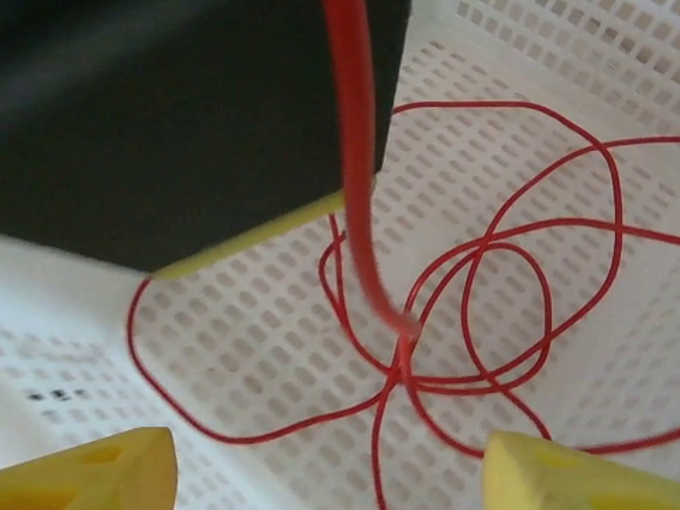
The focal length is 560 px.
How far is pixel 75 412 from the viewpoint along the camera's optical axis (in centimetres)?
18.4

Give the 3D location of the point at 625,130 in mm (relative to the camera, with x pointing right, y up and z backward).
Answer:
(161, 70, -316)

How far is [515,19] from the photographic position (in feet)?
1.07

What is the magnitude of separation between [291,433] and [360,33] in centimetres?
22.2

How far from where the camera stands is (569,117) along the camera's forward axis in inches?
12.71

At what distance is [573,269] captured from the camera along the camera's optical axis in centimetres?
28.4

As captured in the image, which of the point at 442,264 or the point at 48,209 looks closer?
the point at 48,209

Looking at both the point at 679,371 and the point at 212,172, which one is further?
the point at 679,371

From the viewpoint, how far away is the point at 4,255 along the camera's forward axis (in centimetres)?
20.9

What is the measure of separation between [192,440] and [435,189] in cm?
17.6

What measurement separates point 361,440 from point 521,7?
0.26m

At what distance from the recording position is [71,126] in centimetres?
5.2

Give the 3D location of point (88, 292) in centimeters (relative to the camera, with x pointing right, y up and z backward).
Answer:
(-11.7, -1.7, -25.2)

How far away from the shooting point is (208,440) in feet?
0.79

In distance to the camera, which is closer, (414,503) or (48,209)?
(48,209)

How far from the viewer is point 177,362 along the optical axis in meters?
0.26

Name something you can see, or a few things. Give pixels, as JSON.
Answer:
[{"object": "red strand", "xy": [353, 133]}]

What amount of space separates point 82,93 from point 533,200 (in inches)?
11.09
